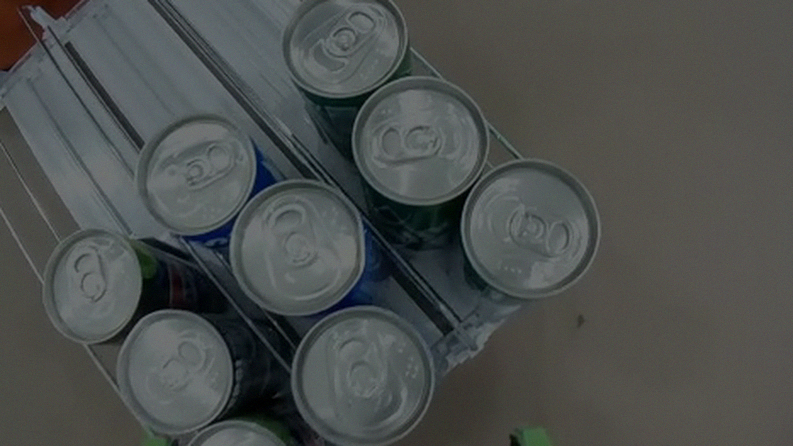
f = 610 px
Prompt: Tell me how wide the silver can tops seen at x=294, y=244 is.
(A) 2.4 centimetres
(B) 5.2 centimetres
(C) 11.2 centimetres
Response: (B) 5.2 centimetres

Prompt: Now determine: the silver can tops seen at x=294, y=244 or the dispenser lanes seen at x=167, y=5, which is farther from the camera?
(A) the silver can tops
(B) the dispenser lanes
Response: (B) the dispenser lanes

